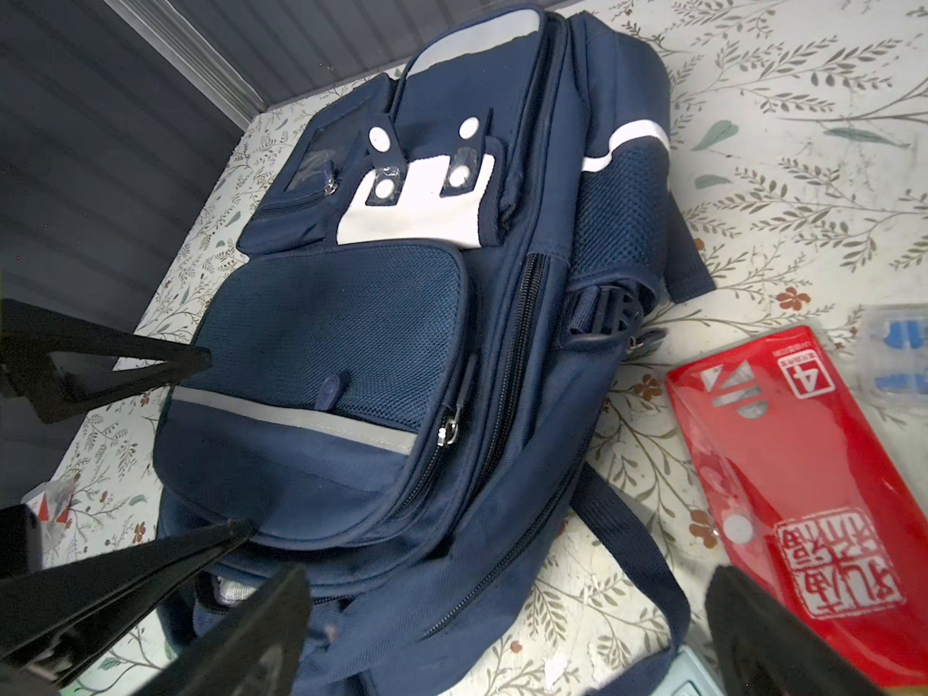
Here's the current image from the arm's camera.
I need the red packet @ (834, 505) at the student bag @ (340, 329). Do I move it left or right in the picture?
left
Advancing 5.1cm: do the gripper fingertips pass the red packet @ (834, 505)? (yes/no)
no
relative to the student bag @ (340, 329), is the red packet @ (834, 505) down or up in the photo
down
